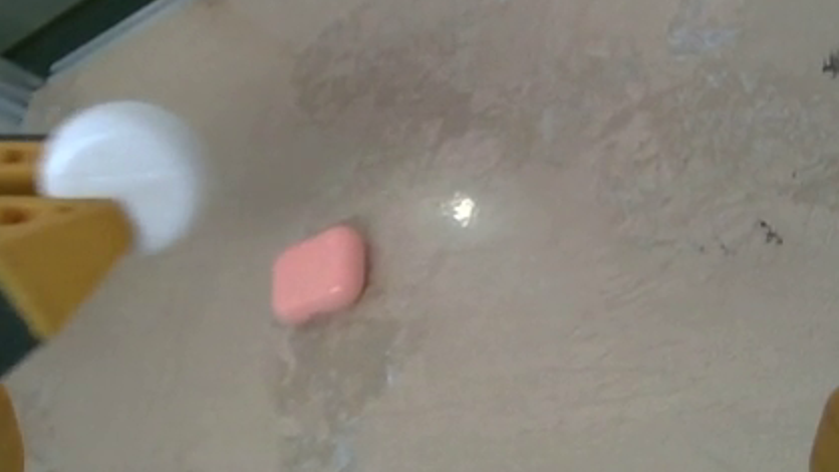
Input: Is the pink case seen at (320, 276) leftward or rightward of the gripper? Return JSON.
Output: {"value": "left"}
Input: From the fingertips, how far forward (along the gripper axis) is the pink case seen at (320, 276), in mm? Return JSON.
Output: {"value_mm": 265}
